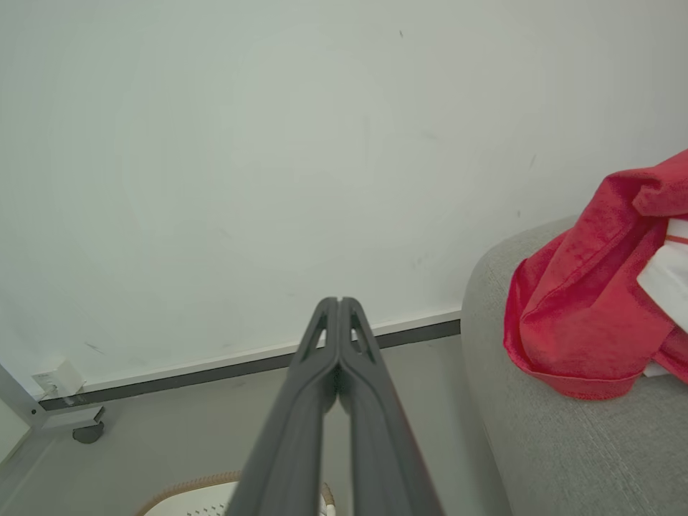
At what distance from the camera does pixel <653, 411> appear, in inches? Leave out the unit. 7.8
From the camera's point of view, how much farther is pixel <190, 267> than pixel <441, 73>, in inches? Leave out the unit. 7.0
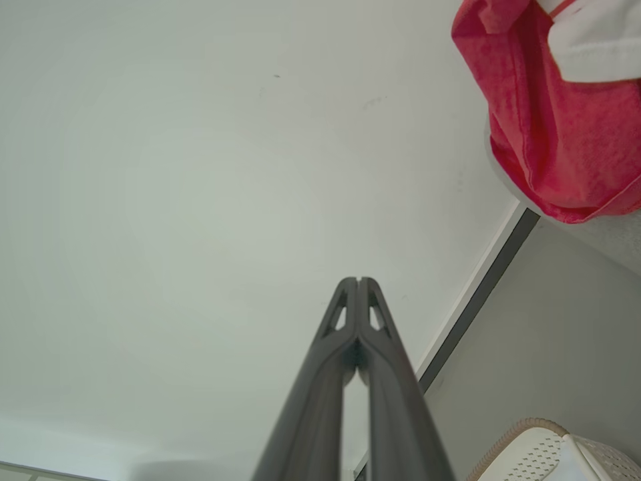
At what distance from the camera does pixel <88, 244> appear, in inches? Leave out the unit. 27.7
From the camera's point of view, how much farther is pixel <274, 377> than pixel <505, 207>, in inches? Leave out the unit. 7.4
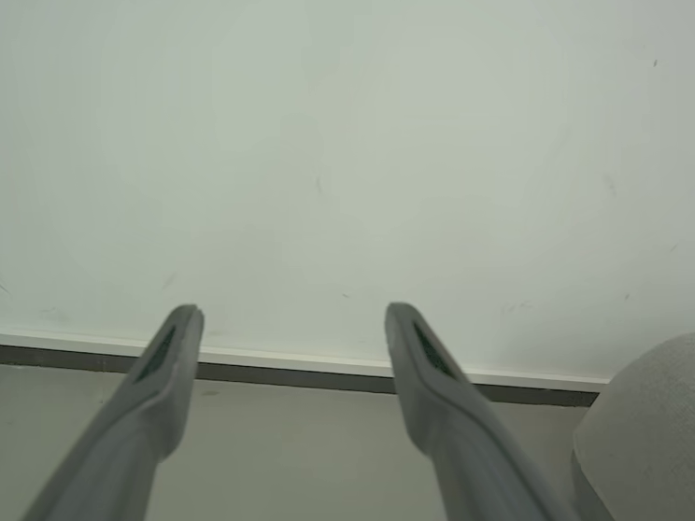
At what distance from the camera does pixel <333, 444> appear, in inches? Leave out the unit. 28.4
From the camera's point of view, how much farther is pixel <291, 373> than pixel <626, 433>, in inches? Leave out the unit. 7.8
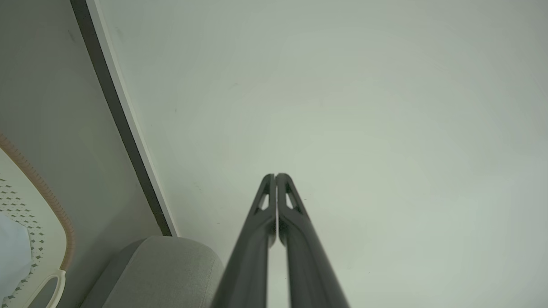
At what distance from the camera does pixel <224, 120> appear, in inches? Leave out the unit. 25.6
